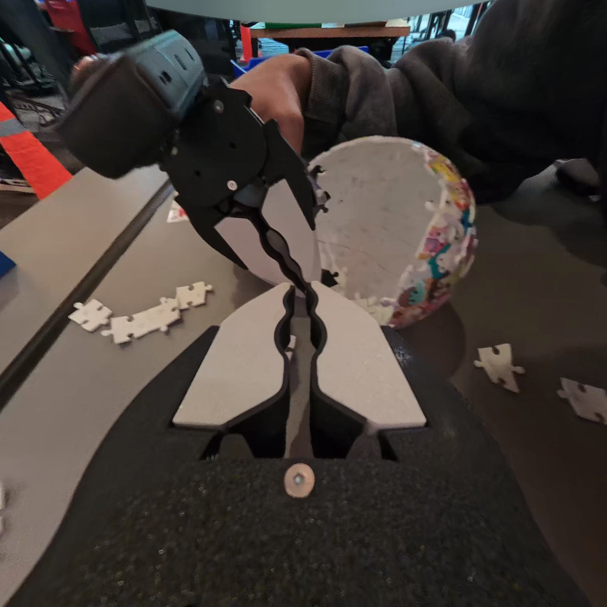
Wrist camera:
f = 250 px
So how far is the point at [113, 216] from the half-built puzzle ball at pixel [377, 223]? 33.8 centimetres.
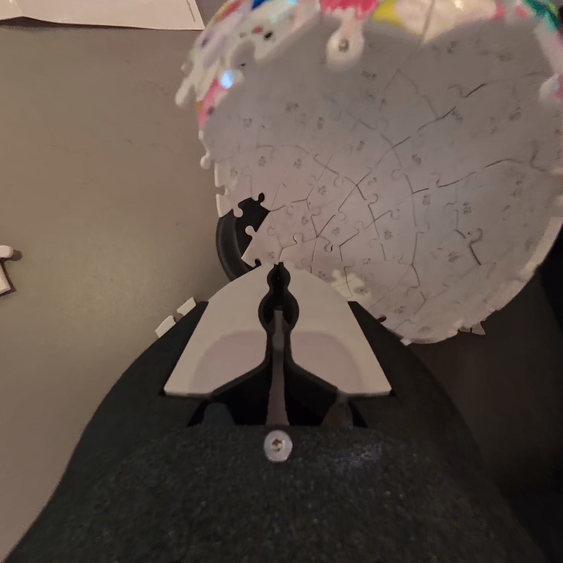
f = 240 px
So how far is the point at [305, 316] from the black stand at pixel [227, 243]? 7.5 centimetres.
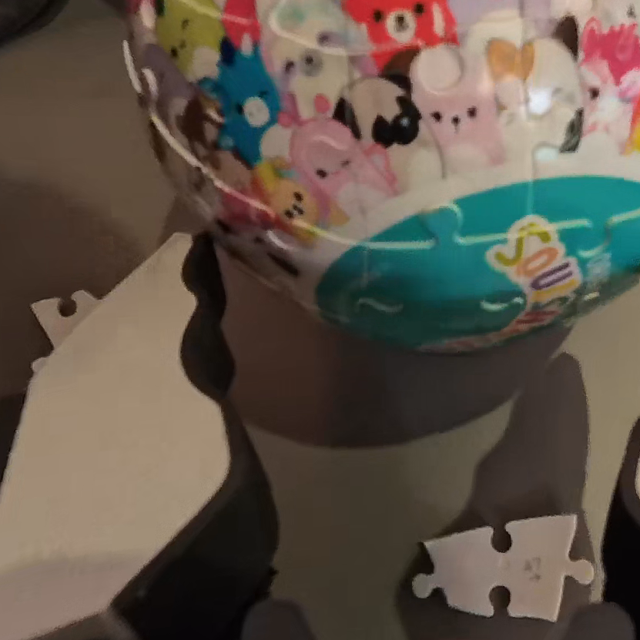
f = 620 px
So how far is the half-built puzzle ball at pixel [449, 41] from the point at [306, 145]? 2.3 centimetres.
